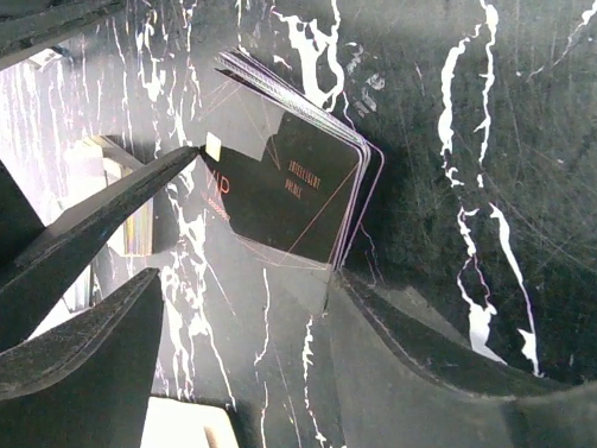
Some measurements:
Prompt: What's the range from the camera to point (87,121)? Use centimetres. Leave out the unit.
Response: 36.6

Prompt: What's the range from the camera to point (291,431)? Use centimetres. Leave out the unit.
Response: 21.5

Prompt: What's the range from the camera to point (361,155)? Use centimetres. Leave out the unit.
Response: 14.4

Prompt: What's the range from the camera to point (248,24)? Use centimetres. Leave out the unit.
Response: 19.4

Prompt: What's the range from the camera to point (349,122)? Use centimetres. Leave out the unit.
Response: 16.2

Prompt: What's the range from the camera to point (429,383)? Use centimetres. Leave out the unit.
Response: 7.1

